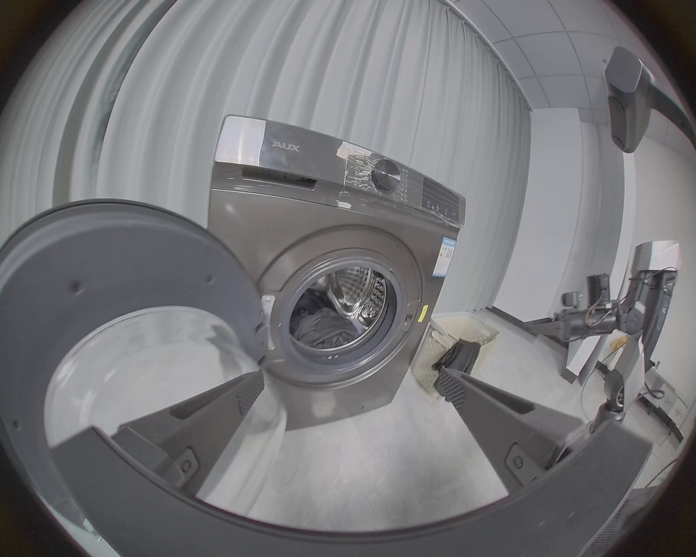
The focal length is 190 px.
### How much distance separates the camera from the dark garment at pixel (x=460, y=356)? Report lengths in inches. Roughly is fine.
25 in

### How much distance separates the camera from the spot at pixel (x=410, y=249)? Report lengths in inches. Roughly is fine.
17 in

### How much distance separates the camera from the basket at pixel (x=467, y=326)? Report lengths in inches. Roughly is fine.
38 in

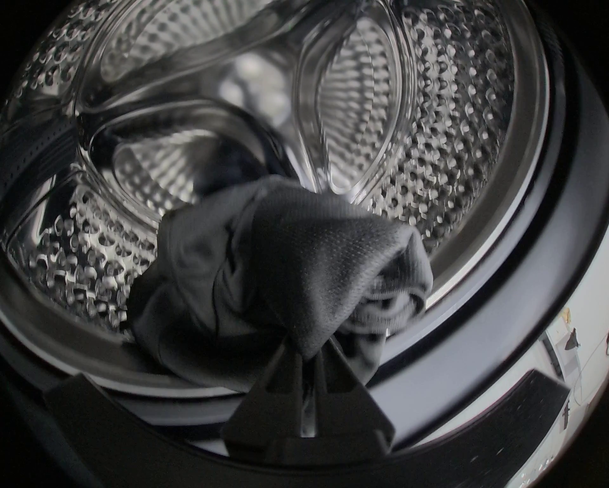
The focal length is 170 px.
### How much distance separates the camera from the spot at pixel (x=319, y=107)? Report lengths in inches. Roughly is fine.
7 in

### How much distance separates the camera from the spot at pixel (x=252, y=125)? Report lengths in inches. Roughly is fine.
7 in

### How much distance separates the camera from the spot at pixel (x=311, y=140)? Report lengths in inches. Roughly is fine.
8 in

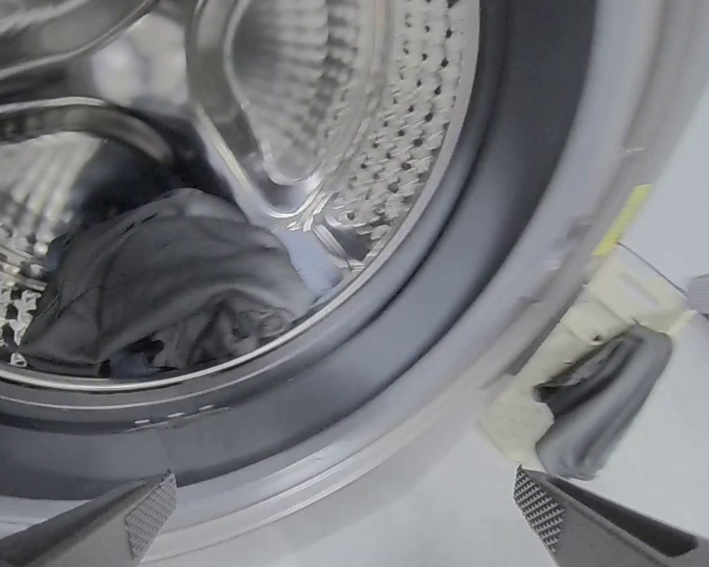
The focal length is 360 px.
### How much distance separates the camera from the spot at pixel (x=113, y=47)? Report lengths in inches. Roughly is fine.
9 in

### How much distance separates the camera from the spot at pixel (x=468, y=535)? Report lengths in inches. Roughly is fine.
19 in

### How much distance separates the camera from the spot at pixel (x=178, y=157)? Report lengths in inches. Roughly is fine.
13 in

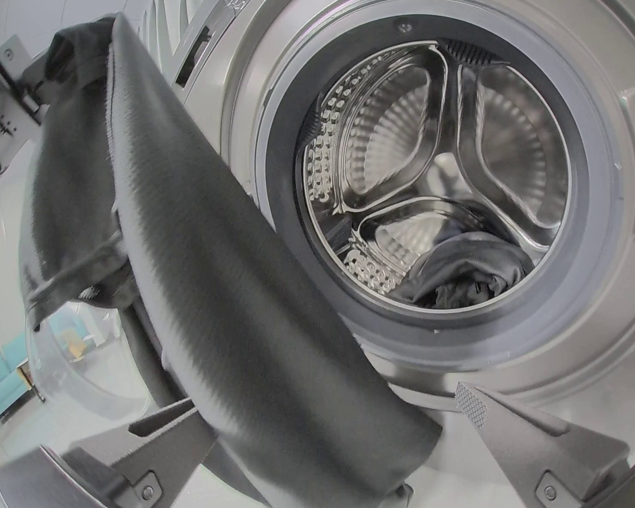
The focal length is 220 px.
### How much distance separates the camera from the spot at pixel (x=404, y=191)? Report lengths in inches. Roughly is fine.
17 in

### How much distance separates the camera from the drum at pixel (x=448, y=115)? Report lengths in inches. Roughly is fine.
13 in

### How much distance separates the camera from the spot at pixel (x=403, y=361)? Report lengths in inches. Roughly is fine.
8 in

